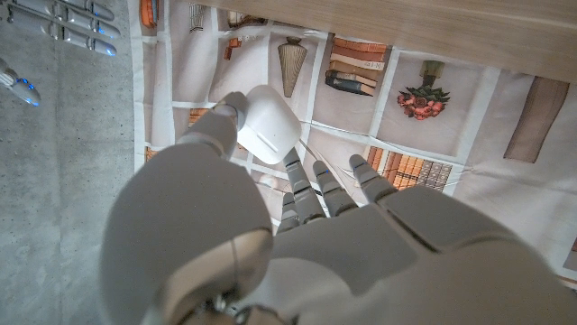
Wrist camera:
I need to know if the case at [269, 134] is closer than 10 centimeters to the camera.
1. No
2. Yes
1. No
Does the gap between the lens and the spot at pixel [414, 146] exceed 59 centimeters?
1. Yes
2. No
2. No
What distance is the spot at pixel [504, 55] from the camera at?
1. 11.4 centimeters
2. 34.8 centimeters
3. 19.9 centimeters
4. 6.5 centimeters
2. 34.8 centimeters
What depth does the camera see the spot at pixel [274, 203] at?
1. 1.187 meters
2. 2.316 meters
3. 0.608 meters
3. 0.608 meters
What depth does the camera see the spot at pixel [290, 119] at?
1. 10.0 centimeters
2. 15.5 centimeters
2. 15.5 centimeters
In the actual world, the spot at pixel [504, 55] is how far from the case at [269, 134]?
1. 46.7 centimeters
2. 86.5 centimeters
1. 46.7 centimeters
